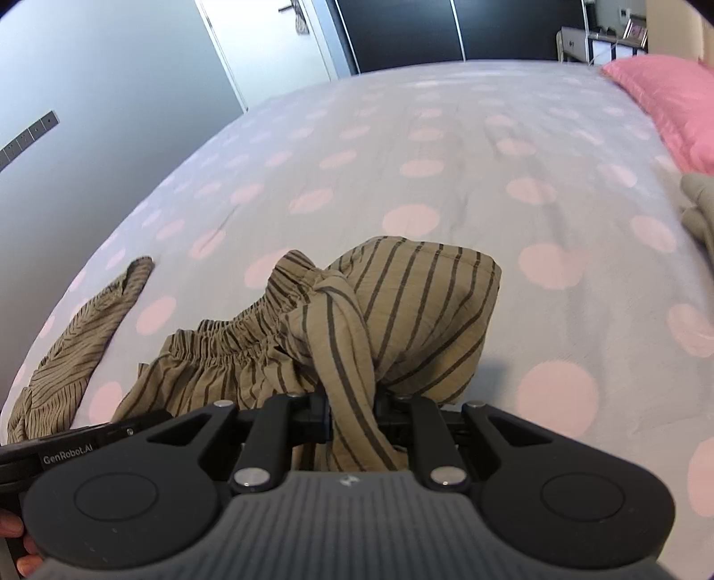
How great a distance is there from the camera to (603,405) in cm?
18.9

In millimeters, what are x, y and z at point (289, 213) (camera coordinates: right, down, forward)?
(-92, -129, 483)

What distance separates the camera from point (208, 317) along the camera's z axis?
0.373 meters

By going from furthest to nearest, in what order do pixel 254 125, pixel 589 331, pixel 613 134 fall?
pixel 254 125 > pixel 613 134 > pixel 589 331

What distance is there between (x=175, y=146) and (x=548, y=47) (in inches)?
92.70

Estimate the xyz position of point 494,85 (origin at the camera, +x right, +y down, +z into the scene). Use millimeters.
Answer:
(397, -594, 724)

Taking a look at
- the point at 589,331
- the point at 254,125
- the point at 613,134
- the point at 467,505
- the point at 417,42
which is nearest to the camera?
the point at 467,505

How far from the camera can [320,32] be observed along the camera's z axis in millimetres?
1631

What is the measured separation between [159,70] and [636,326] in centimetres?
235.6

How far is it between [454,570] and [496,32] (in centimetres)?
229.1

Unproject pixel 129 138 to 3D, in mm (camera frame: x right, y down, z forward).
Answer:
(-1213, -880, 1373)

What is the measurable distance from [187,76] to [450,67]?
67.02 inches

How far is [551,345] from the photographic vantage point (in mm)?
236

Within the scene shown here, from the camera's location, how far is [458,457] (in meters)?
0.061

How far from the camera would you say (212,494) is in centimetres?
4.9

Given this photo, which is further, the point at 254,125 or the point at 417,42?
the point at 417,42

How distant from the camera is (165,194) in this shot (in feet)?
2.613

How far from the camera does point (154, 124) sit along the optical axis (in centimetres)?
150.8

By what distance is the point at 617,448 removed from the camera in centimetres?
16.3

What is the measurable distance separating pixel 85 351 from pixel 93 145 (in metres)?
1.489

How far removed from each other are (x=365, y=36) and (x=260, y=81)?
2.674 feet

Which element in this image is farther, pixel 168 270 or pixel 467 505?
pixel 168 270

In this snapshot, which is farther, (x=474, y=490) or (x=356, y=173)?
(x=356, y=173)
